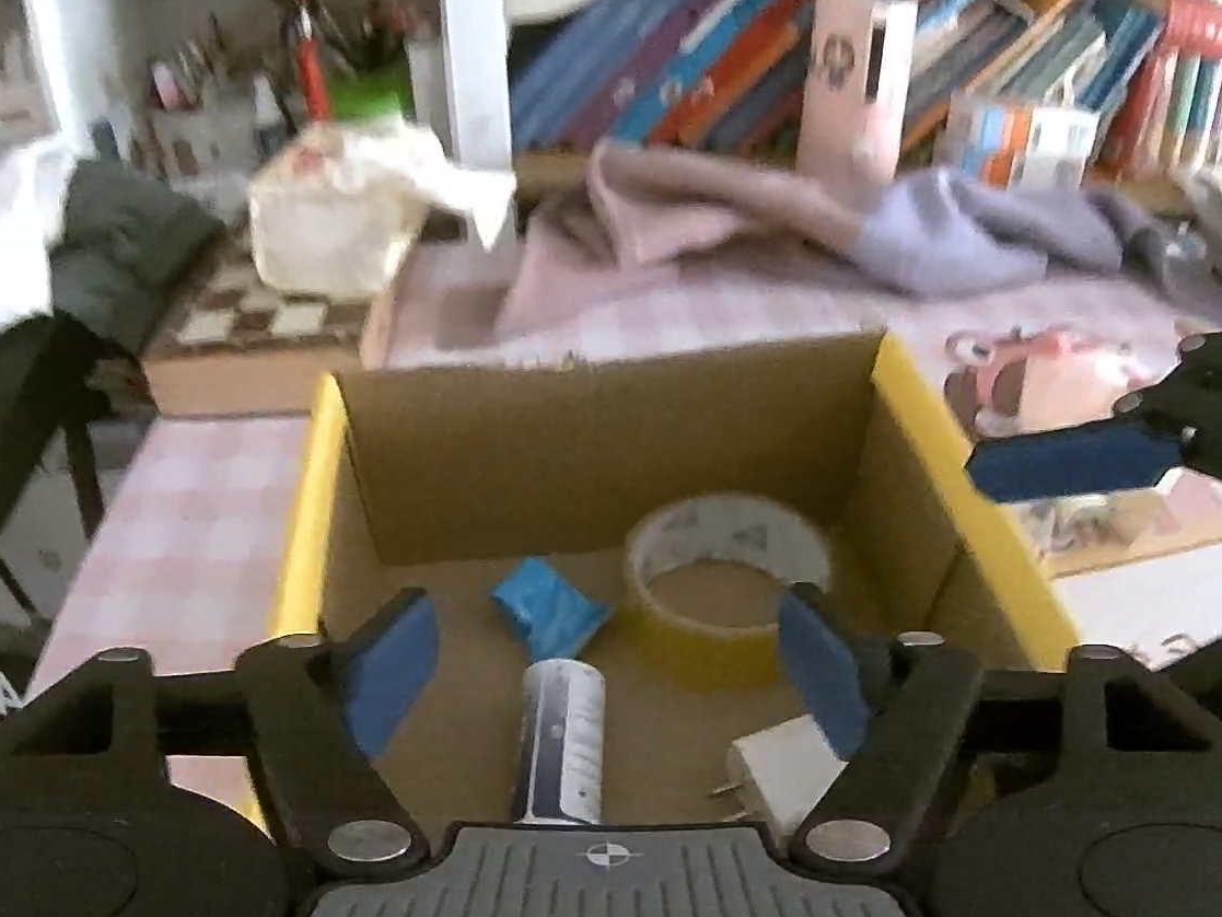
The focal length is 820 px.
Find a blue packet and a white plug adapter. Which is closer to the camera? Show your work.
Blue packet: pixel (549, 613), depth ≈ 33.8 cm
White plug adapter: pixel (778, 770), depth ≈ 27.1 cm
Comparison: 27.1 < 33.8
Closer to the camera: white plug adapter
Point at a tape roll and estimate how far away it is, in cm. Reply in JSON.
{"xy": [724, 580], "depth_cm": 36.6}
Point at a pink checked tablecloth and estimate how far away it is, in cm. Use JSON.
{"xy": [194, 512], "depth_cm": 40.6}
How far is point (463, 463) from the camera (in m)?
0.342
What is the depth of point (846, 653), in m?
0.107
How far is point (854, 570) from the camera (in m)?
0.366
